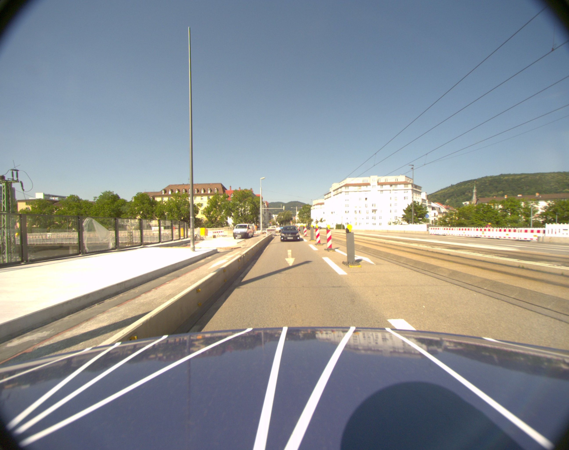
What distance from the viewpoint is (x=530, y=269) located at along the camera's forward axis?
584 centimetres

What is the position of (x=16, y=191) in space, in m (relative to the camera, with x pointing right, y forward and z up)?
(-21.98, 16.33, 2.89)

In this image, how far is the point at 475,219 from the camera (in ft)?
203

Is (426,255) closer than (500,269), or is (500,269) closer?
(500,269)

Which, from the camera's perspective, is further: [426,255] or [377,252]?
[377,252]

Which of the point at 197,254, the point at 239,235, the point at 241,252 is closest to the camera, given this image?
the point at 197,254

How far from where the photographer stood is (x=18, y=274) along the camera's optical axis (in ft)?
20.9

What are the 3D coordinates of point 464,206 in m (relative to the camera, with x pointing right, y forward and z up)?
(58.53, 65.49, 6.63)

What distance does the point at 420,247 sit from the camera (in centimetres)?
1140

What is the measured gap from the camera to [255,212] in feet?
255

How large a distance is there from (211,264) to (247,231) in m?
16.4

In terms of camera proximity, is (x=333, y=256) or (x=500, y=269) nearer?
(x=500, y=269)

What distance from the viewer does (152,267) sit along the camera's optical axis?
24.7ft

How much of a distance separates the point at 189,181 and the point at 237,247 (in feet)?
23.0

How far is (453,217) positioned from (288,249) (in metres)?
77.8

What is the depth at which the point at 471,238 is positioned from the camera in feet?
66.8

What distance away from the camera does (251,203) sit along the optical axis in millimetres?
73450

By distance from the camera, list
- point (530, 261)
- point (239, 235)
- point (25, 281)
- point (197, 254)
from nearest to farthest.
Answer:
point (25, 281), point (530, 261), point (197, 254), point (239, 235)

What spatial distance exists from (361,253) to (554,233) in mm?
20102

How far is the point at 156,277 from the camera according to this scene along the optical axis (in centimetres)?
660

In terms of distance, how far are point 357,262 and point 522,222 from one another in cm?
8668

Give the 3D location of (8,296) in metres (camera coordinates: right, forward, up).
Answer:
(-6.31, 4.55, -1.56)

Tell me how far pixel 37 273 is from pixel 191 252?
5.21 meters
